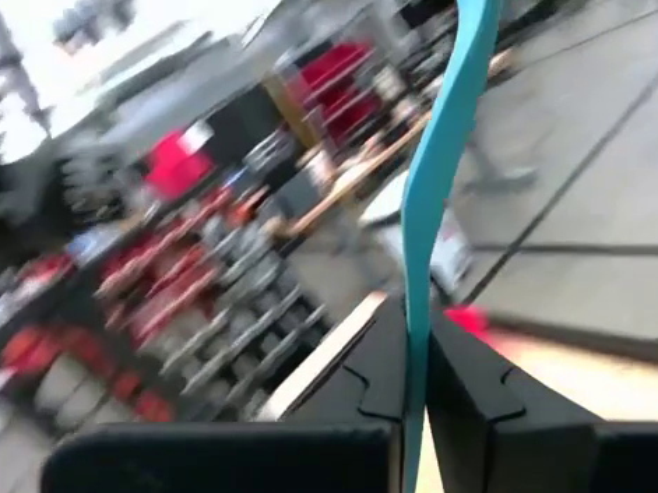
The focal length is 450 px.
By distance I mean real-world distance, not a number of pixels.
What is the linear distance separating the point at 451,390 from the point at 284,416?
29.22 inches

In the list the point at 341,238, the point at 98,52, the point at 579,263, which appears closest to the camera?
the point at 579,263

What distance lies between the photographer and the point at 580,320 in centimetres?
167.9

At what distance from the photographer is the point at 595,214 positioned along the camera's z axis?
2.165 metres

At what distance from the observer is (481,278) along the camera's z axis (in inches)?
94.01

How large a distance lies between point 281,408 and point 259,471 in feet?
2.685

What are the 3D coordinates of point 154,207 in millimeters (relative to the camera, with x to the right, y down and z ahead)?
(-817, -184, 2203)

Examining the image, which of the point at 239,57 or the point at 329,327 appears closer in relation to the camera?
the point at 329,327

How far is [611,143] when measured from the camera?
2638mm

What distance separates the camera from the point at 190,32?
13.935 ft

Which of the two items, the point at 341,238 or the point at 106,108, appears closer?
the point at 341,238

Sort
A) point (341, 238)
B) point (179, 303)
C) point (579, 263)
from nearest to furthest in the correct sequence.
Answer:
point (579, 263) < point (179, 303) < point (341, 238)

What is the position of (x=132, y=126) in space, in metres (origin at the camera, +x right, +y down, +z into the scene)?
(-1.738, -1.066, 4.166)

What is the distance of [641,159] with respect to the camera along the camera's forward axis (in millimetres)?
2279

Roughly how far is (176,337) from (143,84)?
2.836 metres

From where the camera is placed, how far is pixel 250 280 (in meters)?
2.333

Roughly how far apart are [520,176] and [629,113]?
2.611ft

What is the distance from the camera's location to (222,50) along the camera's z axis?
14.275ft

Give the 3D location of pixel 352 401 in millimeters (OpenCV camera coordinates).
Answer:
(3, 22, 62)

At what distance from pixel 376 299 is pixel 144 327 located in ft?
5.395

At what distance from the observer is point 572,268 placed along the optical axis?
1.961 m

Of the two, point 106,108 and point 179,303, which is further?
point 106,108

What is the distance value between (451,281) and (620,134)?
1.460 metres
